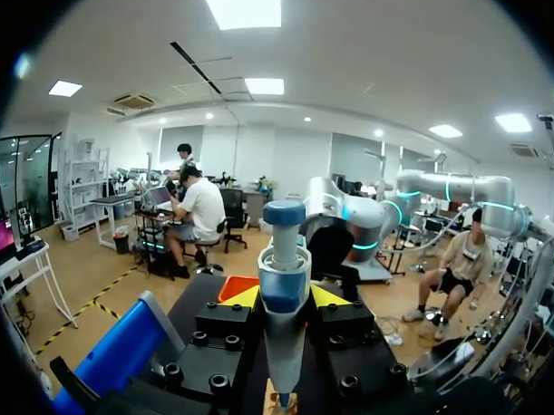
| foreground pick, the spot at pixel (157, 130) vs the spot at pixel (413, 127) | spot at pixel (413, 127) |
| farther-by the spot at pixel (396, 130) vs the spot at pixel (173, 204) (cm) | 159 |
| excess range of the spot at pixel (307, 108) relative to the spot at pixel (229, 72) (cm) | 120 |
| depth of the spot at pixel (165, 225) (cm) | 255 |
